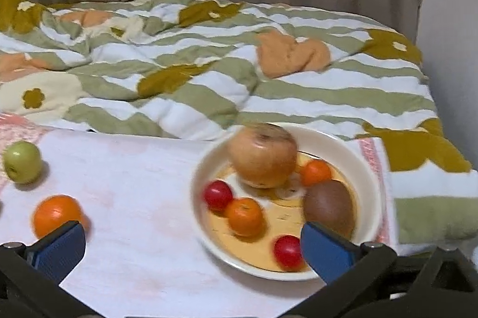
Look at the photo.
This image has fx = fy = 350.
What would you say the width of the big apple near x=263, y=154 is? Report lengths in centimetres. roughly 7.1cm
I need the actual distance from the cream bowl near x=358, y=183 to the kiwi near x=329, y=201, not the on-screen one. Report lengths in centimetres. It comes to 6.8cm.
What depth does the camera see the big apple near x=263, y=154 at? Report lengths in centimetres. Approximately 33.3cm.
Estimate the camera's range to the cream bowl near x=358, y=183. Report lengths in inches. Depth: 13.5in.
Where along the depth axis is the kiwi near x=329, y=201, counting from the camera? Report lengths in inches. Maybe 12.0in.
